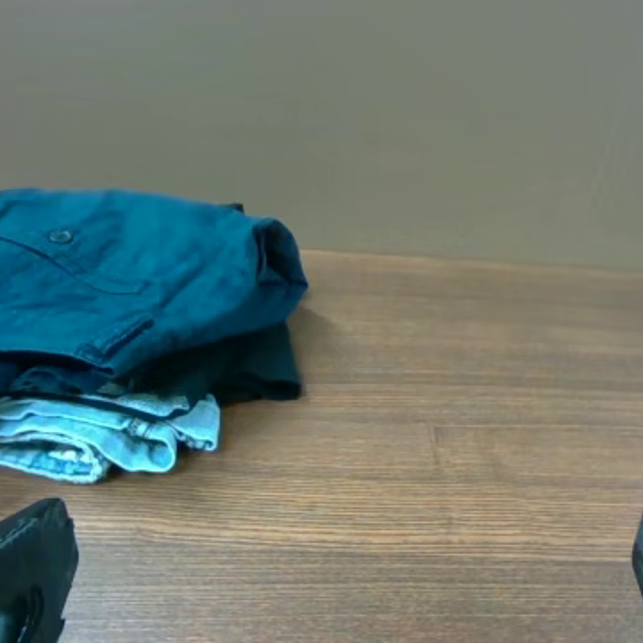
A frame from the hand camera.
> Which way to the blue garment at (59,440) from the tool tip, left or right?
left
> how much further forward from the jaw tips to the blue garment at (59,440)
17.7 cm
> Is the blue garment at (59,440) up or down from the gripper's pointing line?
down
